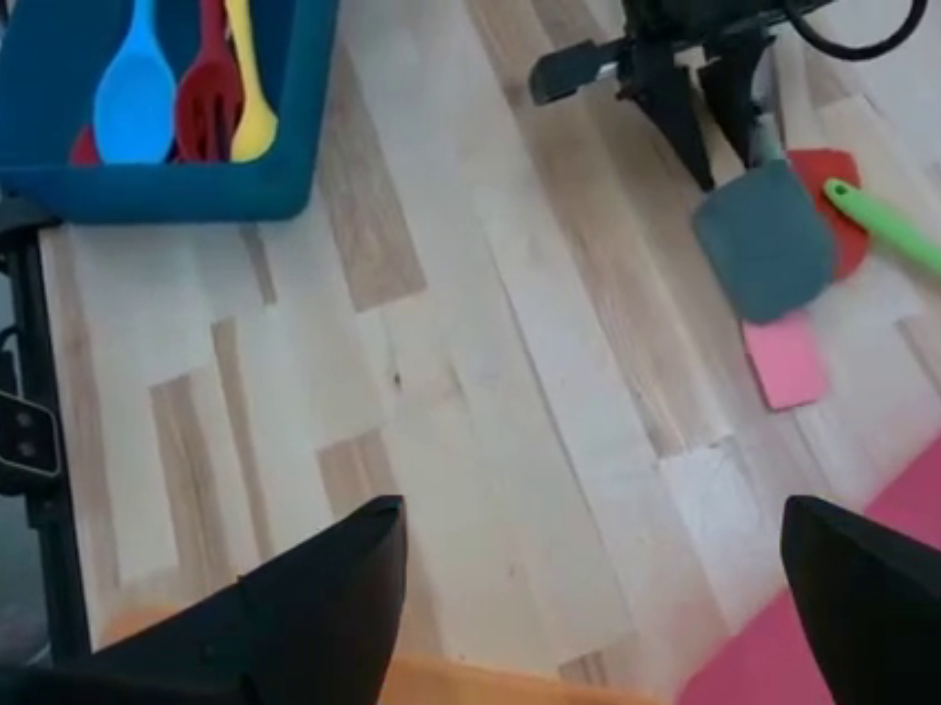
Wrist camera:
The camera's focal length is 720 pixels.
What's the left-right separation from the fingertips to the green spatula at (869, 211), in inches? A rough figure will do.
Approximately 7 in to the right.
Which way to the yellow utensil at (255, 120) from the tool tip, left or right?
For the yellow utensil at (255, 120), it's left.
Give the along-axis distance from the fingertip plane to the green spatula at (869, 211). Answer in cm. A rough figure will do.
32 cm more.
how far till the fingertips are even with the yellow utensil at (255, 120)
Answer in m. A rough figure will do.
0.38 m along the approach axis.
